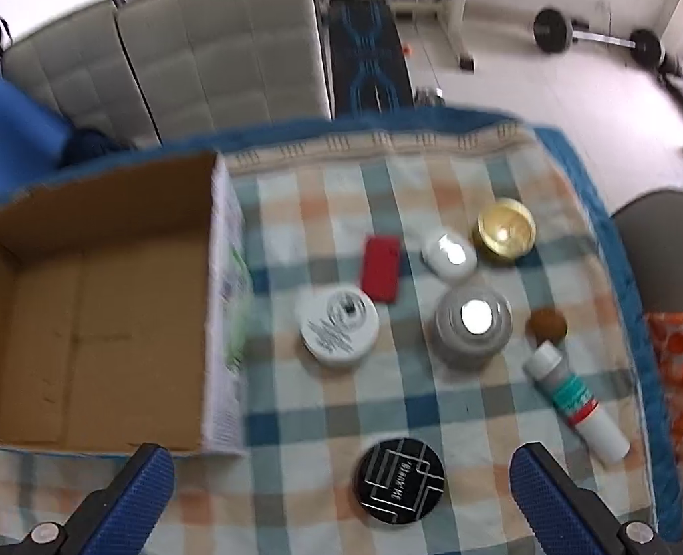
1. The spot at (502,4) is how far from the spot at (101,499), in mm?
About 2595mm apart.
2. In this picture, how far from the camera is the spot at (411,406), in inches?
Maybe 13.5in.
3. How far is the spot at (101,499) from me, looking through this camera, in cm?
Looks like 7.5cm.
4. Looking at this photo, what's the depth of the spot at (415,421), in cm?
Roughly 33.7cm.
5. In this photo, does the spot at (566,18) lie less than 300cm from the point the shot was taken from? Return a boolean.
true
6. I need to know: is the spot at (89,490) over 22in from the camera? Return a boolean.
false
